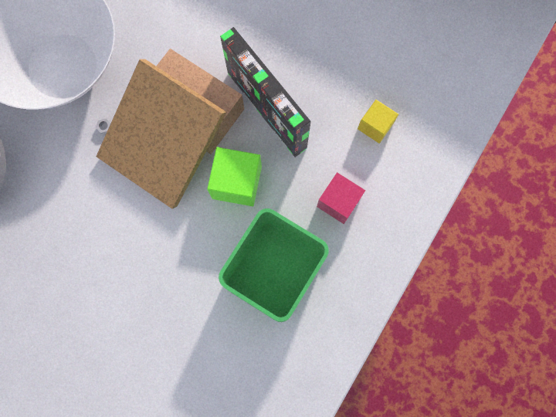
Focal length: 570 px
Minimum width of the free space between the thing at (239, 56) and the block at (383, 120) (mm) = 64
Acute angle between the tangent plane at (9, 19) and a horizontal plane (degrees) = 58
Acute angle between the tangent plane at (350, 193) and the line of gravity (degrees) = 90
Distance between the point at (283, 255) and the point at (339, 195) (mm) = 92
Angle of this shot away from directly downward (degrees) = 12
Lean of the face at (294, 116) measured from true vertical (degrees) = 90
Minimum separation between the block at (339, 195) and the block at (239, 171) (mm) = 71
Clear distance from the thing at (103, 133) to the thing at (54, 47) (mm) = 34
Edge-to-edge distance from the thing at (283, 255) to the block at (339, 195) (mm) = 41
